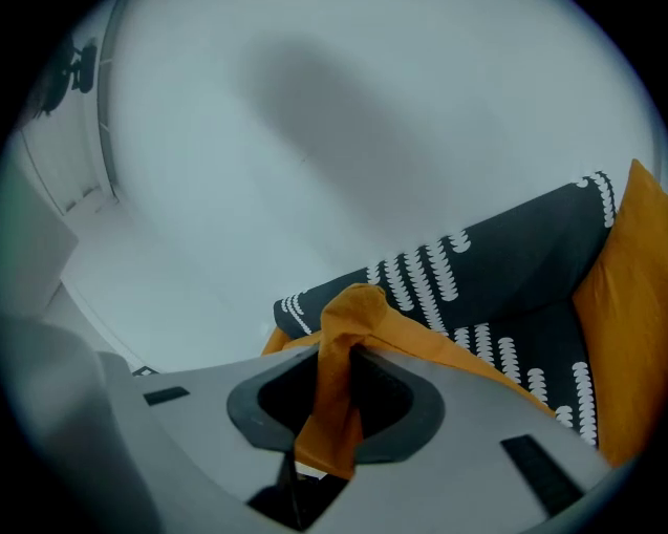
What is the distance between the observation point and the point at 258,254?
69.3 centimetres

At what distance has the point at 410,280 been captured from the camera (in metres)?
0.425

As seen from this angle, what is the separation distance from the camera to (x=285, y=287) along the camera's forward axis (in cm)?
81.5

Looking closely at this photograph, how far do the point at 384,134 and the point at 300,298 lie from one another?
729 mm

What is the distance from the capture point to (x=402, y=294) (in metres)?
0.458

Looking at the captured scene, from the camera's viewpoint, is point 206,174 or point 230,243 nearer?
point 206,174

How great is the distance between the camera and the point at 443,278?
37.0 centimetres

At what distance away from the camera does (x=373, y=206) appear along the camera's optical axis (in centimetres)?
39.0

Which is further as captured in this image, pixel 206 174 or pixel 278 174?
pixel 206 174

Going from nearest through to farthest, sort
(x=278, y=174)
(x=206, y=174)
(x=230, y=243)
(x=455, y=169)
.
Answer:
(x=455, y=169)
(x=278, y=174)
(x=206, y=174)
(x=230, y=243)

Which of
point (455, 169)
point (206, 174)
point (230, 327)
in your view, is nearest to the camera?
point (455, 169)

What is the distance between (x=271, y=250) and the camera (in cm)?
64.2

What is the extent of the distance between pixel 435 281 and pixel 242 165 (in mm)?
666

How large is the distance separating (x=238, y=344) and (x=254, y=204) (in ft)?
4.929

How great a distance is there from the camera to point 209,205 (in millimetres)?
569

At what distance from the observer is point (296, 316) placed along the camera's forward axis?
84.3cm

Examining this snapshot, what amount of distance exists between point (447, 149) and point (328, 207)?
324mm

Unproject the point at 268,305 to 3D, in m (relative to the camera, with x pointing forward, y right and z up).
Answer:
(1.082, -0.472, -0.281)

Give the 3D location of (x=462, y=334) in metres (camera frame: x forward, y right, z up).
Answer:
(0.407, 0.422, -0.220)

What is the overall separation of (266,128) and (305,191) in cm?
20.1

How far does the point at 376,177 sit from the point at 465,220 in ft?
0.818

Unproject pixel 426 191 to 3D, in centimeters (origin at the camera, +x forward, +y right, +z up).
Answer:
(32.0, 21.6, 17.9)

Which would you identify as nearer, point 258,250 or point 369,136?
point 369,136
